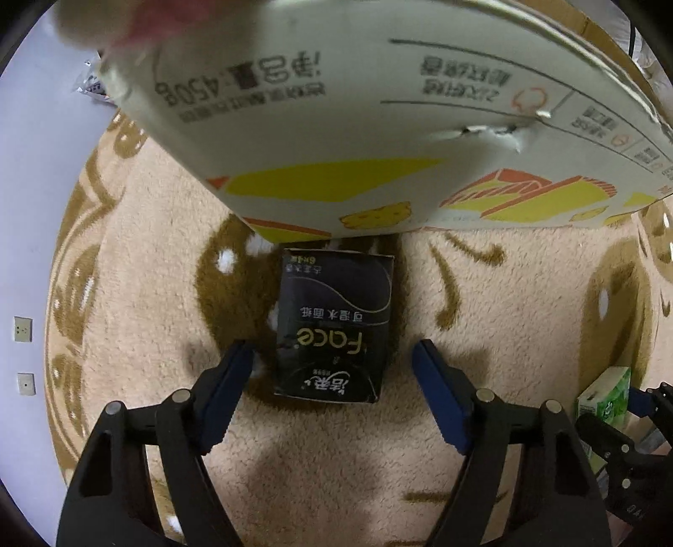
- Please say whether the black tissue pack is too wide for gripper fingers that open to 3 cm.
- yes
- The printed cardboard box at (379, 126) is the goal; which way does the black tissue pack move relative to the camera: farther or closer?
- closer
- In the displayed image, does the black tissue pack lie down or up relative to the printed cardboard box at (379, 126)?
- down
